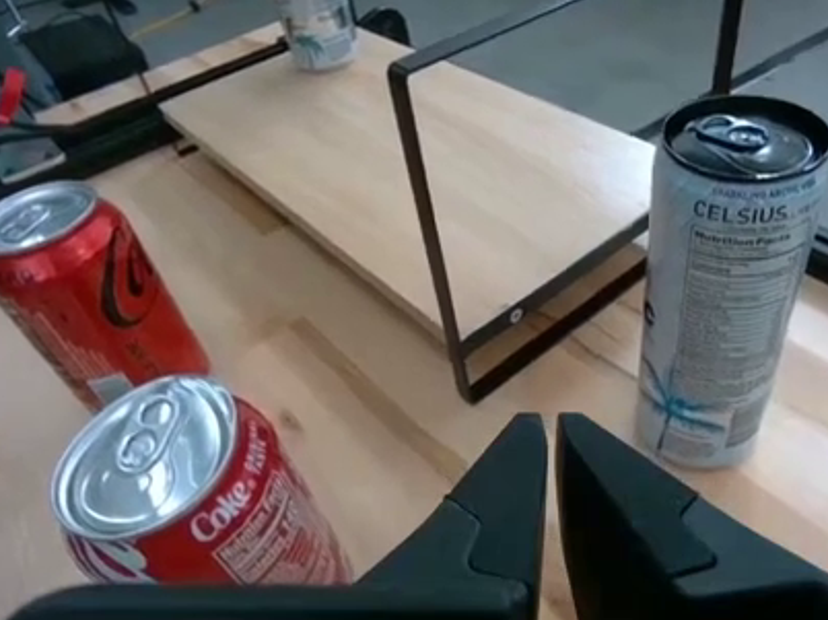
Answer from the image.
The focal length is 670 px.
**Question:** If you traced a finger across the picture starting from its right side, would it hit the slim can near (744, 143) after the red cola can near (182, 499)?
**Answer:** no

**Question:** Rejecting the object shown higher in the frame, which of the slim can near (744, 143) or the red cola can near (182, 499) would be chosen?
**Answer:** the red cola can

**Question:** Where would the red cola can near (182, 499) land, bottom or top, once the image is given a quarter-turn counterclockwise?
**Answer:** bottom

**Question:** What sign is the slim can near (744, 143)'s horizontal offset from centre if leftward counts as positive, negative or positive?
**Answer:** negative

